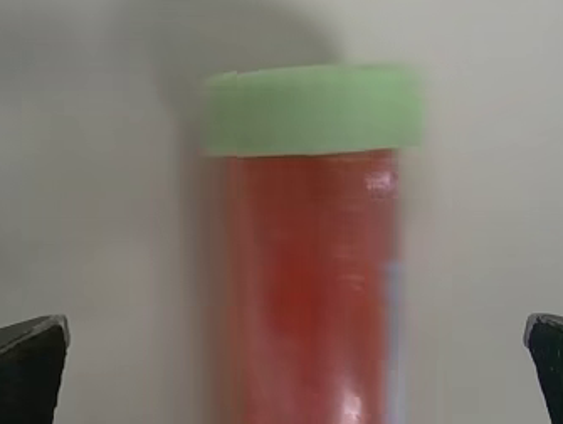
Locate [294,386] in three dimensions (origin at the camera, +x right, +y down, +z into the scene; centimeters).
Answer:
(0.2, 2.9, 10.9)

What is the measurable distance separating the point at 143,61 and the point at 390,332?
0.067 metres

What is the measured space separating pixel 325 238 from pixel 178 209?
29mm

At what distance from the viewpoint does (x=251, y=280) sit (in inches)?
4.38

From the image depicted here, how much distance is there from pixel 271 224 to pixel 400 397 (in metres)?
0.047

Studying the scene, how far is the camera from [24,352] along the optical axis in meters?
0.081

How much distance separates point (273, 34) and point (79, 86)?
3.5cm

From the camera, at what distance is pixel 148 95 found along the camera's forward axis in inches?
4.61

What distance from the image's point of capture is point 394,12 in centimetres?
12.6

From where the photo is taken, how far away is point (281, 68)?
122 mm

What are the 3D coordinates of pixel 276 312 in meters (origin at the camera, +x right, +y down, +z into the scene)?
(-0.001, 0.017, 0.109)

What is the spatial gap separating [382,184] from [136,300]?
4.8 centimetres

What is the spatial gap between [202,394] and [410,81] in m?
0.067

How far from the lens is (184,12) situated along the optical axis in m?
0.118

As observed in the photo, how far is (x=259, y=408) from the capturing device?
0.112 metres

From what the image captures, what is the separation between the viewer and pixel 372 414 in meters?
0.116

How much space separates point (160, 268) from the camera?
0.394 ft

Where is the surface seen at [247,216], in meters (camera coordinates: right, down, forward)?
(-0.006, 0.001, 0.111)
